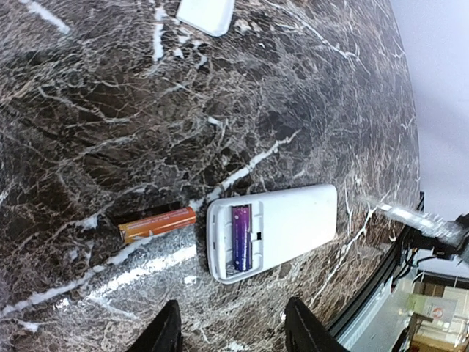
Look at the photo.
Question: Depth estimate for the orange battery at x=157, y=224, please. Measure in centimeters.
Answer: 13 centimeters.

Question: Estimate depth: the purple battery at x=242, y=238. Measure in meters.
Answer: 0.15 meters.

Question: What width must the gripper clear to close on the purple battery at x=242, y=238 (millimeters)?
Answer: 12 millimeters.

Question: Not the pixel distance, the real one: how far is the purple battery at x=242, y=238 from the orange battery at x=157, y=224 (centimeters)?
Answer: 5 centimeters.

